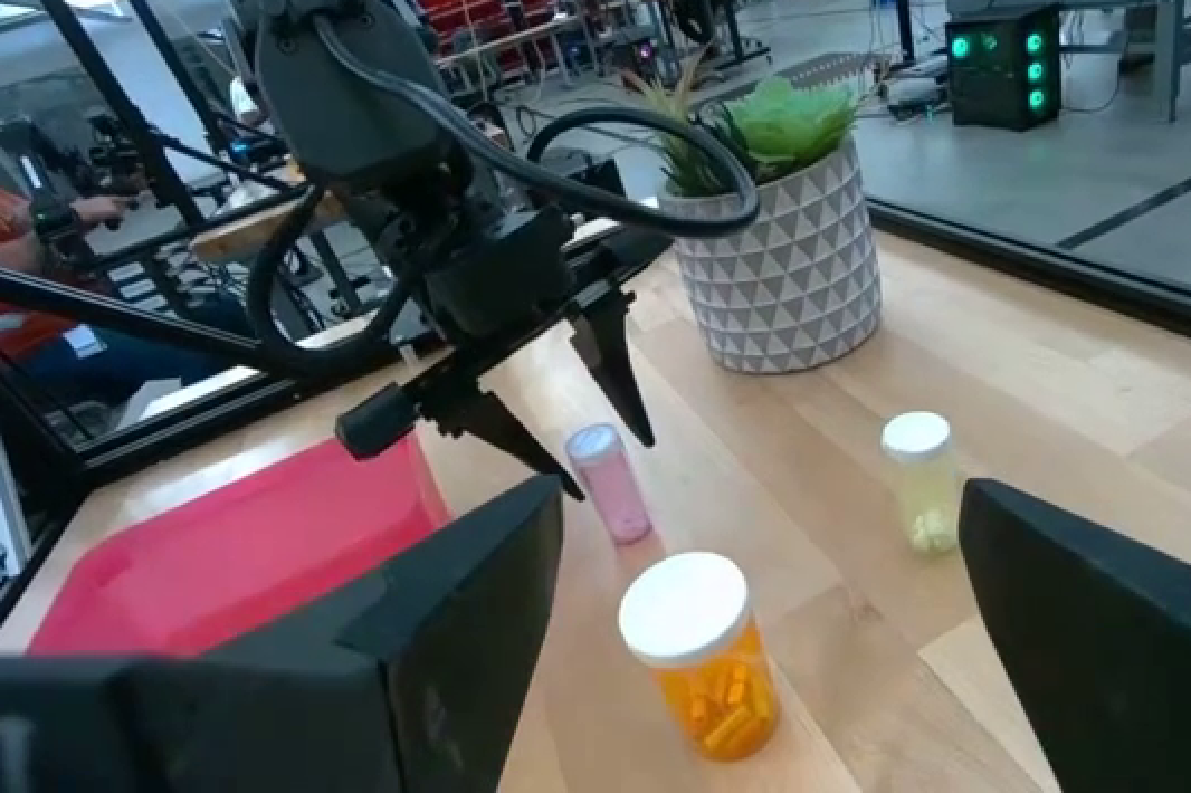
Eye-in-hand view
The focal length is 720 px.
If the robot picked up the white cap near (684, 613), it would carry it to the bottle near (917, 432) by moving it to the right in the frame.
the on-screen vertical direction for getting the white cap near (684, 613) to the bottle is up
